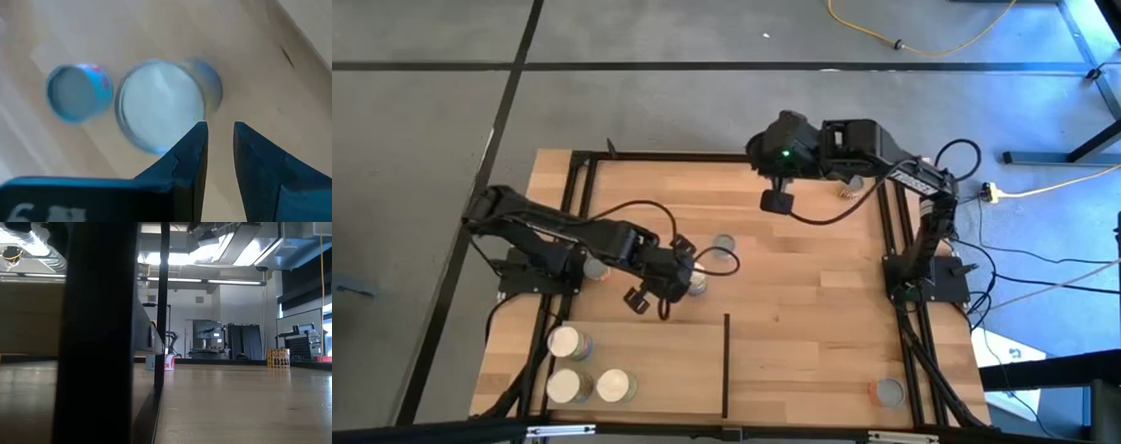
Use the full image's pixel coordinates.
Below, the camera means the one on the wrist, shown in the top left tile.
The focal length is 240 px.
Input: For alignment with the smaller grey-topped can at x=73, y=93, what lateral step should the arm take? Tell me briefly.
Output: From here, 0.147m to the left.
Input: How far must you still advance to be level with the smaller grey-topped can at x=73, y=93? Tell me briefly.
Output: I'd say 0.154m.
